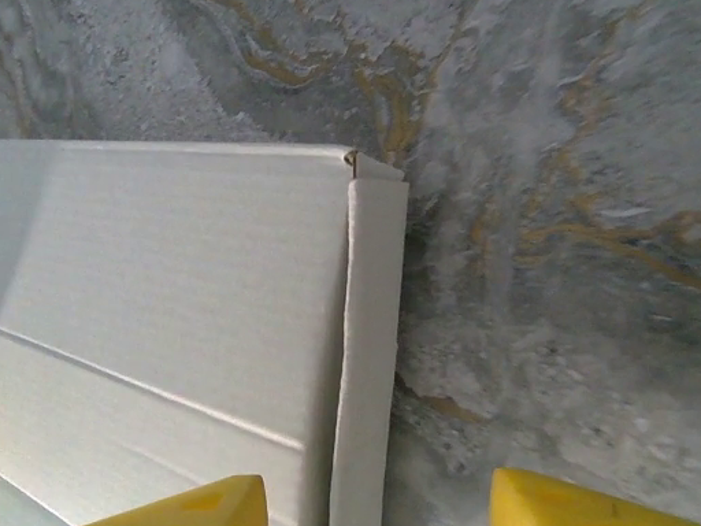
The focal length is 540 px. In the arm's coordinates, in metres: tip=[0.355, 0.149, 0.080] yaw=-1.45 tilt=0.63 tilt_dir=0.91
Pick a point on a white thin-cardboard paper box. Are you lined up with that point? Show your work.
White thin-cardboard paper box: pixel (171, 314)
Going straight down, the gripper lands at: (478, 418)
Offset right in the picture ≈ -0.075 m
Offset up in the picture ≈ 0.030 m
Picture right, in the arm's axes = (cos(yaw), sin(yaw)) = (cos(-1.45), sin(-1.45)) = (0.121, -0.993)
Picture up, in the arm's axes = (-sin(yaw), cos(yaw)) = (0.993, 0.121)
Move = offset right * picture right + offset up * picture up = -0.075 * (0.121, -0.993) + 0.030 * (0.993, 0.121) = (0.021, 0.078) m
New position = tip + move = (0.355, 0.149) + (0.021, 0.078) = (0.376, 0.227) m
Length of the move = sqrt(0.021^2 + 0.078^2) = 0.081 m
Lined up (within 0.02 m)? 0.081 >= 0.02, so no
